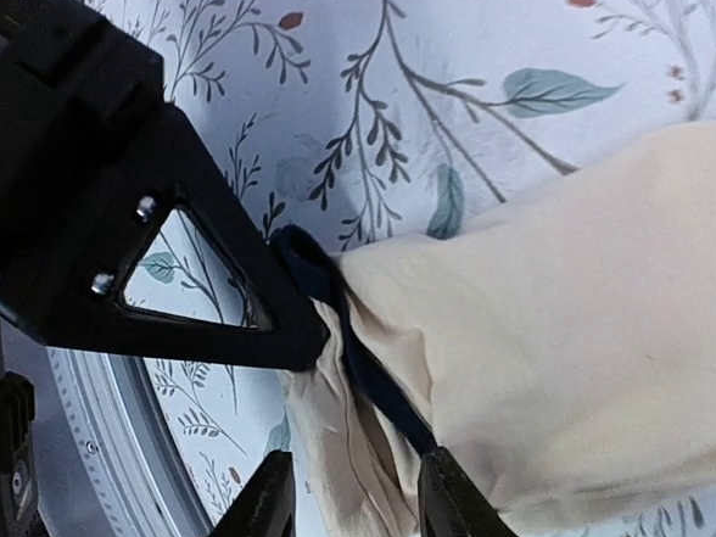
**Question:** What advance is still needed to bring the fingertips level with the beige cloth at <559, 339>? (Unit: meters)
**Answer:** 0.011 m

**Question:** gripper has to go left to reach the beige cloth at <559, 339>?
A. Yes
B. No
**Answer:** B.

